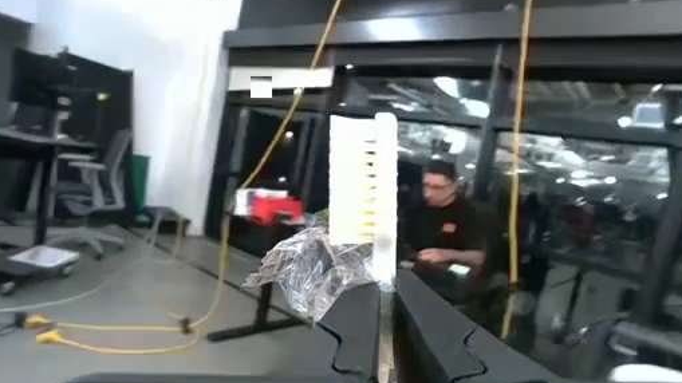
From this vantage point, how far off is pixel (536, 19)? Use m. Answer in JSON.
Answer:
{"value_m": 3.05}
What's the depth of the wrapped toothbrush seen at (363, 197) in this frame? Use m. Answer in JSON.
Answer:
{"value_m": 0.09}
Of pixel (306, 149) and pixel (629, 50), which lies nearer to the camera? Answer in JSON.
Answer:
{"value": "pixel (629, 50)"}
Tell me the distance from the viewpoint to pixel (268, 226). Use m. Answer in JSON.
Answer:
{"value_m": 2.36}
